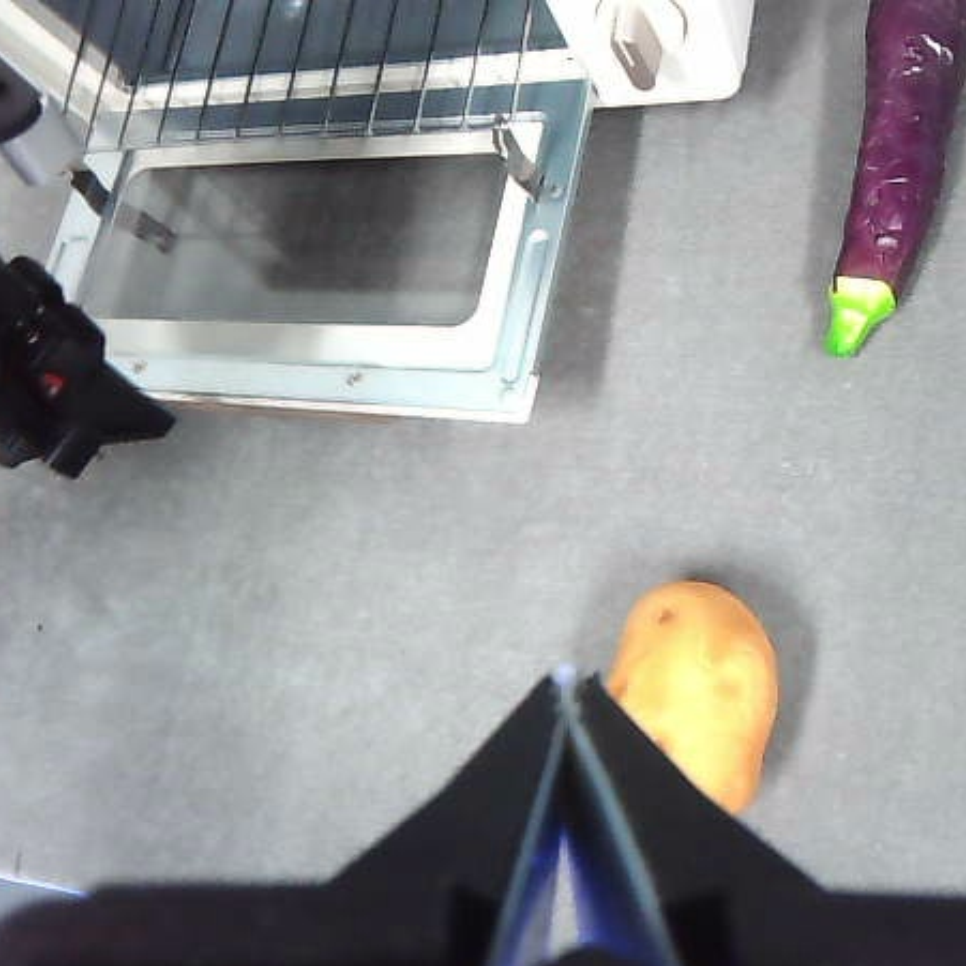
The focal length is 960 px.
If an object sitting exactly at the photo's centre swapped places with the eggplant, which way would that object move, right or left?
A) right B) left
=> A
If the robot shifts sideways to the camera's left, does it go toward or away from the eggplant?
A) toward B) away from
=> B
Which way should the potato slide to reach the nearer side edge of the photo, left or right?
A) right B) left
=> A
If you slide a card upward over the picture from the bottom, which of the eggplant or the potato disappears sooner?
A) the potato B) the eggplant
=> A
Which side of the frame should the arm head for if it wants to touch the potato: left or right?
A) left B) right
=> B
